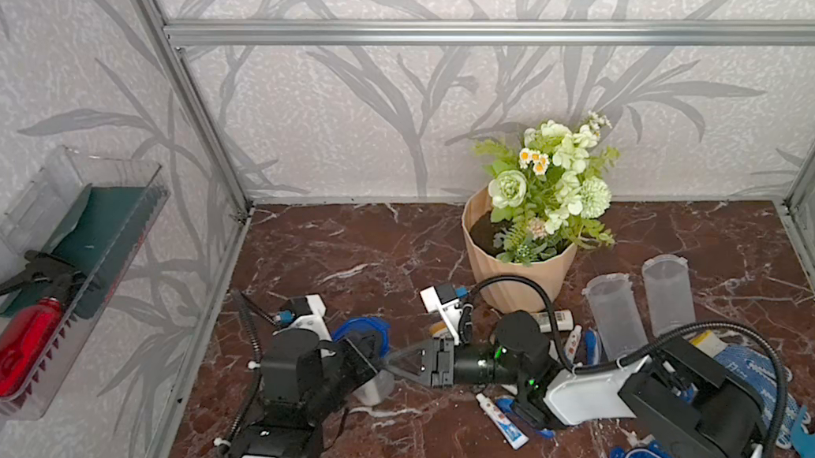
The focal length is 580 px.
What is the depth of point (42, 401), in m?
0.592
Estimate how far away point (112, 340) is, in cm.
87.3
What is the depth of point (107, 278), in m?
0.672
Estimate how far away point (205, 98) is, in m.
1.058
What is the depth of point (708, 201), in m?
1.239
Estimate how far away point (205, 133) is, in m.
1.087
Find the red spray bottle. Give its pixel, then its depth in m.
(14, 362), 0.590 m
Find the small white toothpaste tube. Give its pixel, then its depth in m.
(518, 441), 0.900 m
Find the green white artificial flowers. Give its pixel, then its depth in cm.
(547, 196), 85.9 cm
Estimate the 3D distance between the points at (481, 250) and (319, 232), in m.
0.436
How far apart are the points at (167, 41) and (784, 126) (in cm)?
112.5
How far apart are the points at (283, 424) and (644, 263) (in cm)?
67.5
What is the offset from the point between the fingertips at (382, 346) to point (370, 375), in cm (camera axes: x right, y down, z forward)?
0.6, 2.0, -10.8
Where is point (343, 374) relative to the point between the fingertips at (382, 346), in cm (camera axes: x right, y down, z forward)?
-2.6, 1.6, -11.7
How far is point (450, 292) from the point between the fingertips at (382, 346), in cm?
13.4
